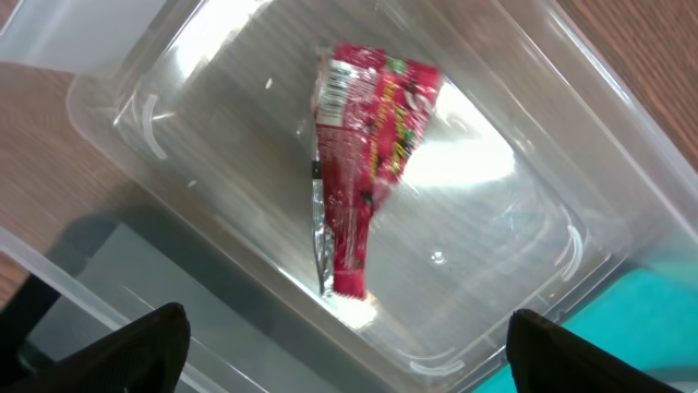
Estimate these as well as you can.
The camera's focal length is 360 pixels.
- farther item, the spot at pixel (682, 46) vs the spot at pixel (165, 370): the spot at pixel (682, 46)
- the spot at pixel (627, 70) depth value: 21.4 centimetres
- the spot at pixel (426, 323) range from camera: 25.1 centimetres
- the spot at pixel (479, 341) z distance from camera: 25.2 centimetres
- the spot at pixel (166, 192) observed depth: 22.6 centimetres
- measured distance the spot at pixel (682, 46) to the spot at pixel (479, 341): 22.4 centimetres
